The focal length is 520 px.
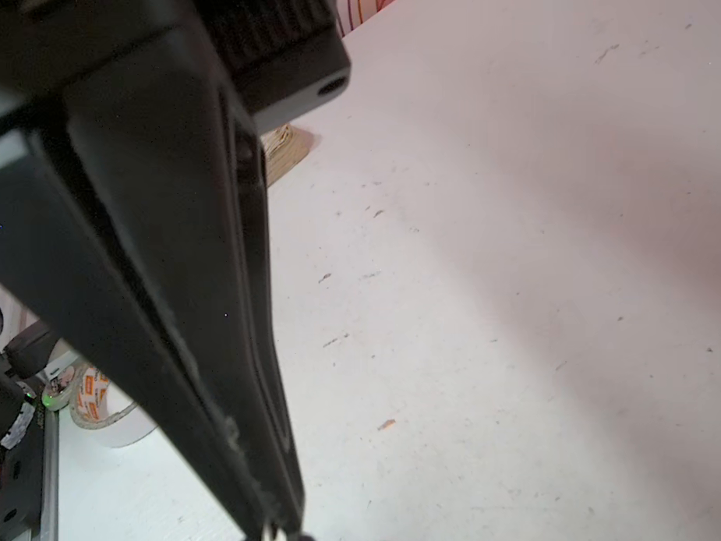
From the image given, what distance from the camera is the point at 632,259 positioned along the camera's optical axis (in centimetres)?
30.8

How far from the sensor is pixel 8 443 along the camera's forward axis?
14.19 inches

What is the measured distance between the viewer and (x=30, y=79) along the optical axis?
7.6 cm

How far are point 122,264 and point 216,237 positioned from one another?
1.7 centimetres

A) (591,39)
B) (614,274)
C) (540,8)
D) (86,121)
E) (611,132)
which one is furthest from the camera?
(540,8)

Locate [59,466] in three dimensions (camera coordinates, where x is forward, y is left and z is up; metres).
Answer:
(0.349, 0.219, -0.133)

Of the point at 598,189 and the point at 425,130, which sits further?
the point at 425,130

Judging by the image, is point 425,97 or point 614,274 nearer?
point 614,274

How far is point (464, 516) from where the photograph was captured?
0.815 ft

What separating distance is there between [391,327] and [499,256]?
0.08m

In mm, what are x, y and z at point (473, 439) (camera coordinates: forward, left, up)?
(270, -52, -77)

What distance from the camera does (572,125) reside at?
395mm

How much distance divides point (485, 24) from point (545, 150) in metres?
0.20

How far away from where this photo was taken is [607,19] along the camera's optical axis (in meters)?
0.46

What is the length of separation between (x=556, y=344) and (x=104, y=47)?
0.26 meters

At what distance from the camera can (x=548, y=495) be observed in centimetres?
24.4

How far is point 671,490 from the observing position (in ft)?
0.76

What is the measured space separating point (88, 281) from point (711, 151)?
35.8 cm

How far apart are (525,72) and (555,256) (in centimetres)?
19.5

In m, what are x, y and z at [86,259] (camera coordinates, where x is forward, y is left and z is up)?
(0.083, 0.047, 0.002)

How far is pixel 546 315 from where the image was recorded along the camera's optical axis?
0.992 ft

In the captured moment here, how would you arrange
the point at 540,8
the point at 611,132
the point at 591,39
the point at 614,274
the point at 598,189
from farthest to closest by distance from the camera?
the point at 540,8 > the point at 591,39 > the point at 611,132 > the point at 598,189 > the point at 614,274
